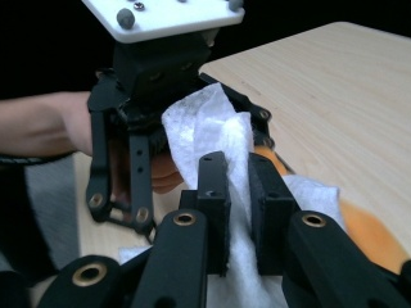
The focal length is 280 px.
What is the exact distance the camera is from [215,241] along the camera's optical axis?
7.6cm

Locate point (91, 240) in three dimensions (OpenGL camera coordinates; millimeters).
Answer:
(-111, -85, -272)

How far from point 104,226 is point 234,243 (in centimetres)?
23.4

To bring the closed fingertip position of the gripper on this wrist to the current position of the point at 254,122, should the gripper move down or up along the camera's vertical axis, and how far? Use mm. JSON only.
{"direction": "up", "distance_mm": 26}

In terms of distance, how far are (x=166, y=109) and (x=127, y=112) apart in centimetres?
2.2

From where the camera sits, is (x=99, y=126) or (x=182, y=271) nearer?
(x=182, y=271)

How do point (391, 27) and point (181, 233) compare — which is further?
point (391, 27)

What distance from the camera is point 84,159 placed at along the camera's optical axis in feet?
1.23

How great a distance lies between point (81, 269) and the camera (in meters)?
0.06

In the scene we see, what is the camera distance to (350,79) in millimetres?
427

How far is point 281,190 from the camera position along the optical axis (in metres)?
0.08

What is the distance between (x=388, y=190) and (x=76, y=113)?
0.29 metres

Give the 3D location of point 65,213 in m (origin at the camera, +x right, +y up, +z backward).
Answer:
(-0.617, -0.262, -1.219)

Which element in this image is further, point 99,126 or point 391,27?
point 391,27

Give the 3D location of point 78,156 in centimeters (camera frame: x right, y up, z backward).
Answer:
(-17.4, -0.3, -38.3)

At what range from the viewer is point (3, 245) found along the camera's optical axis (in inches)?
16.64

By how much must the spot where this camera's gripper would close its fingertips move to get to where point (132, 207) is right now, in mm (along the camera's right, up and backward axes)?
(-43, -19, -20)

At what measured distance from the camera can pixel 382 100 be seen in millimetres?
373

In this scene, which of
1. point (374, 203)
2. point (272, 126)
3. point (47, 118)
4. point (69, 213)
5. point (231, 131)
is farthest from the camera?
point (69, 213)

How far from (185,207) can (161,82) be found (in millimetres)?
90

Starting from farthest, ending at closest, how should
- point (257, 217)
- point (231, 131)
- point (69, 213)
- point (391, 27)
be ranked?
point (391, 27), point (69, 213), point (231, 131), point (257, 217)

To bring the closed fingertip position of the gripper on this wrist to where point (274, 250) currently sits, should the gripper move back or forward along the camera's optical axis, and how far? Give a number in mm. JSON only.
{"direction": "back", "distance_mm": 36}

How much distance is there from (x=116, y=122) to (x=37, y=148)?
0.14 m

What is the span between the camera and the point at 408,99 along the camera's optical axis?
36.7 centimetres

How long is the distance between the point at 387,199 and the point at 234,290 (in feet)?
0.78

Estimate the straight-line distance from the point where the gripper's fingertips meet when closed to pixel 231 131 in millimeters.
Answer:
17

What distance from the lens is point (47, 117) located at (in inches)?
9.17
